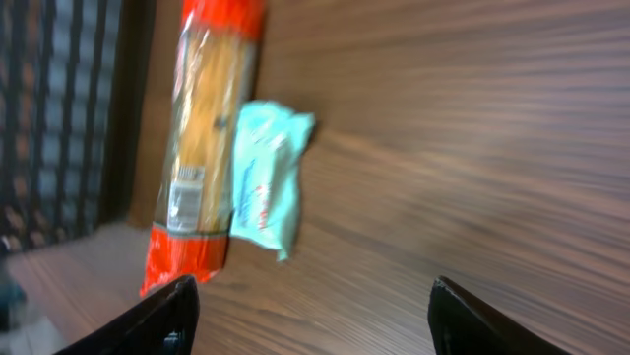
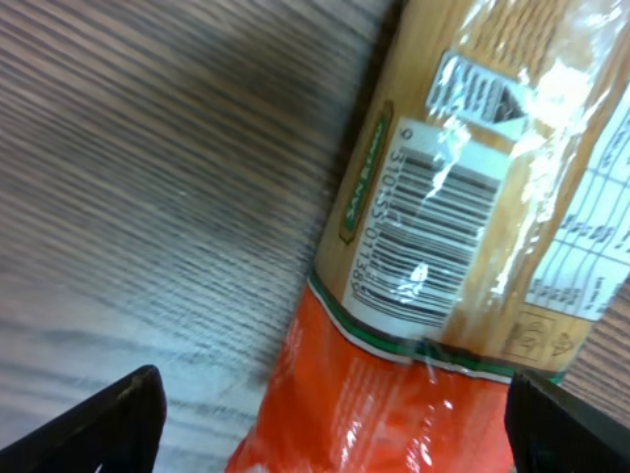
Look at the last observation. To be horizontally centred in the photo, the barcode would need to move left.
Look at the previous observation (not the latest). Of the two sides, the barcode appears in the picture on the left.
